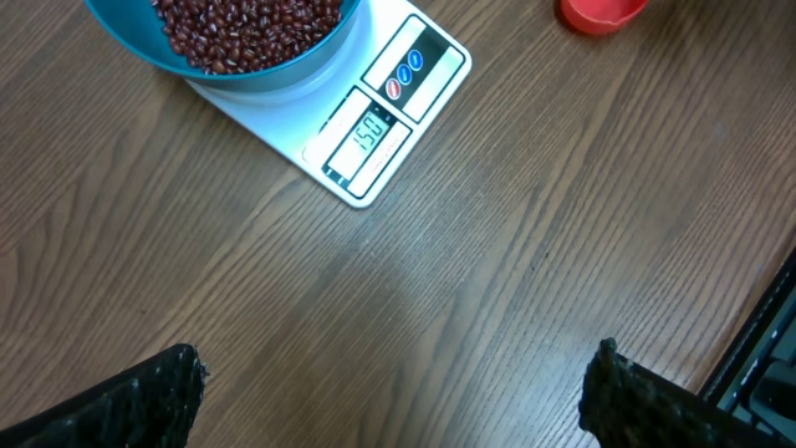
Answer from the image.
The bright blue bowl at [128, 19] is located 27 centimeters from the end effector's fingertips.
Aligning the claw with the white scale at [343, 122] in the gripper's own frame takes 4 centimeters to the left and 1 centimeter up.
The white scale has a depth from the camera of 30 centimeters.
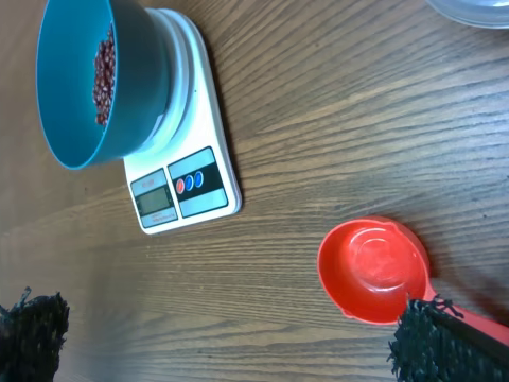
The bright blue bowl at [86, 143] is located 31 centimeters from the end effector's fingertips.
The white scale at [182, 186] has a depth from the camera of 34 centimeters.
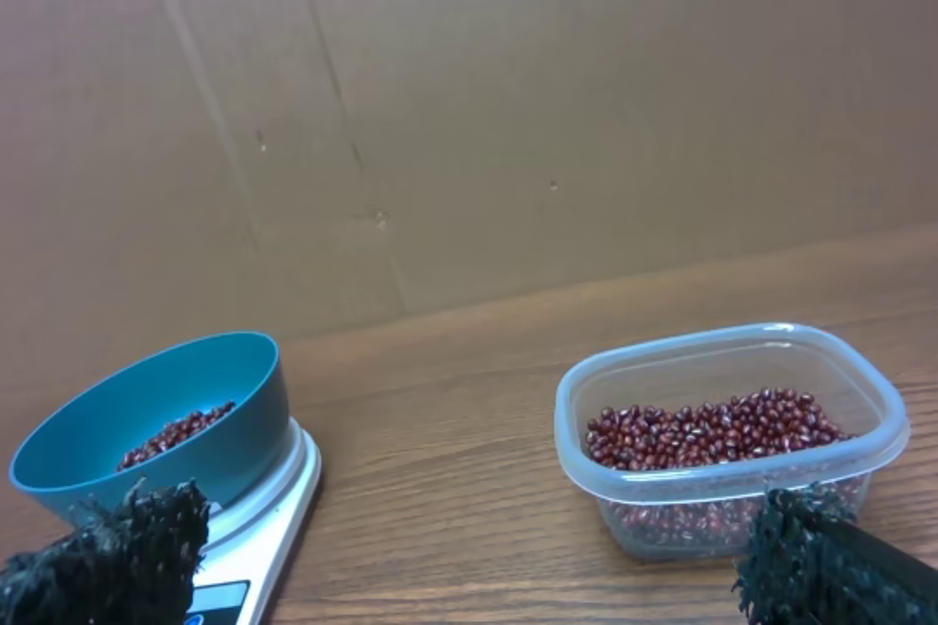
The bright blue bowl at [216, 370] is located 41 centimeters from the end effector's fingertips.
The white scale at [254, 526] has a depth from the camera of 35 centimeters.
